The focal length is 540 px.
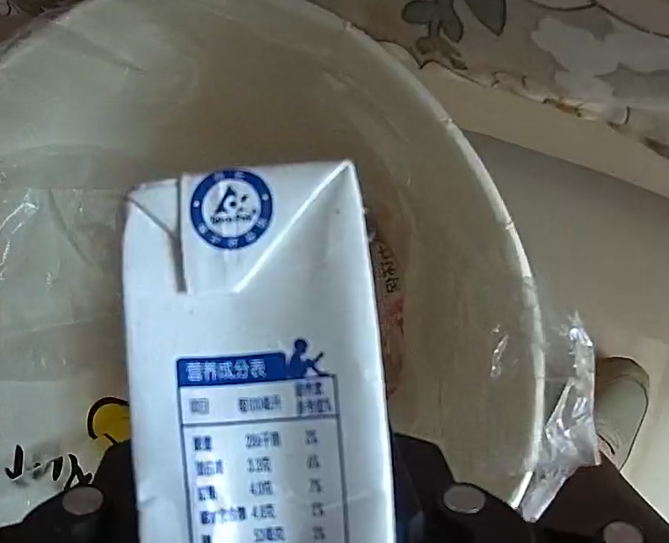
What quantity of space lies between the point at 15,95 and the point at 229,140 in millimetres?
144

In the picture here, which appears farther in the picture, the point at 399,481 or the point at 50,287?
the point at 50,287

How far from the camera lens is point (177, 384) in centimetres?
7.0

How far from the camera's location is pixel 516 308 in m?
0.15

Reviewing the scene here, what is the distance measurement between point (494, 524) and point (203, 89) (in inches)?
8.90

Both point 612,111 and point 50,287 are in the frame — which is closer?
point 612,111

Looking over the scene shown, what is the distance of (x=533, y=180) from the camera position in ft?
1.41

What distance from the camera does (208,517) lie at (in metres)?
0.07

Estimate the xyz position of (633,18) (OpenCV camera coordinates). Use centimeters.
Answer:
(6.1, -4.9, 8.6)

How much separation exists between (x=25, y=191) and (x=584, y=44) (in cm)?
23.2

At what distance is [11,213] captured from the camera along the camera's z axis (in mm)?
218

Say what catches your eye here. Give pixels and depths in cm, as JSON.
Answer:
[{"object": "tall white milk carton", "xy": [269, 441], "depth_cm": 6.9}]

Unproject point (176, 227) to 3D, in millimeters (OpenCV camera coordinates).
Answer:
(-23, -6, 75)

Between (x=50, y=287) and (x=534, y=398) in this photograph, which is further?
(x=50, y=287)

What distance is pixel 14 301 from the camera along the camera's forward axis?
23.5 cm

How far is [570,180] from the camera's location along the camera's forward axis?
42.7 centimetres

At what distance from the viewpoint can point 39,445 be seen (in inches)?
9.14

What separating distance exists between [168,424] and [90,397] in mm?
257
